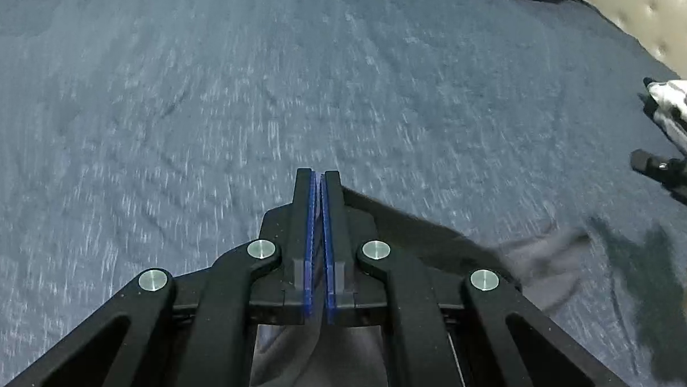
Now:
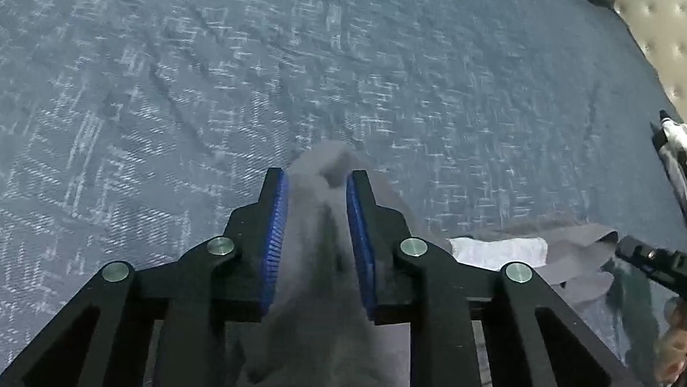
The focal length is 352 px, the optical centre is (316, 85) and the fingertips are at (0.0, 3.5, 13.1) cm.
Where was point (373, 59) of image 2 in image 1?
[309, 158]
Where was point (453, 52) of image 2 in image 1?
[387, 126]
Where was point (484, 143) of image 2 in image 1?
[421, 197]
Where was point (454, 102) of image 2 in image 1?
[388, 171]
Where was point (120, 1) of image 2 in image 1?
[112, 162]
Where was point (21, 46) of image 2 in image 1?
[52, 207]
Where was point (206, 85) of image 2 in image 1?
[180, 212]
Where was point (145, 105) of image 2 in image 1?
[143, 233]
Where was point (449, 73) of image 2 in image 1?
[382, 147]
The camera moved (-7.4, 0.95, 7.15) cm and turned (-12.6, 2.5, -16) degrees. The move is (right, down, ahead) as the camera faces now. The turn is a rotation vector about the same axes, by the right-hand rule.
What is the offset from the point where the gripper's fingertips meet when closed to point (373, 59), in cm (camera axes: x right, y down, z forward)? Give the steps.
In image 1: (309, 158)
Lens distortion: small
With the camera's turn undone = (309, 158) rotated by (12.6, -2.5, 16) degrees = (285, 74)
Disparity in x = 285 − 373 = -88 px
Pixels from centre = 285 − 316 = -31 px
Depth = (focal length × move right − pixels from centre × move ahead) / disparity = (352 × (-7.4) − (-31) × 7.15) / (-88) = (-2604.8 − (-221.65)) / (-88) = -2383.15 / (-88) = 27.1 cm
Right of the camera = (x − centre x) × depth / focal length = (373 − 316) × 27.1 / 352 = 4.4 cm
Down from the camera = (y − centre y) × depth / focal length = (59 − 85) × 27.1 / 352 = -2.0 cm
Offset = (right, down, depth) − fingertips = (4.4, -2.0, 27.1) − (0.0, 3.5, 13.1) = (4.4, -5.5, 14.0) cm
Between the fingers? no
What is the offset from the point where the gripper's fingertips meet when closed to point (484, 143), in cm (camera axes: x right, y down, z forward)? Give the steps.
In image 1: (421, 197)
Lens distortion: too large to triangulate
Depth by eye ≈ 25.7 cm
Right of the camera ≈ 13.5 cm
Down from the camera ≈ 4.6 cm
Offset = (right, down, depth) − fingertips = (13.5, 4.6, 25.7) − (0.0, 3.5, 13.1) = (13.5, 1.1, 12.6) cm
Between the fingers? no
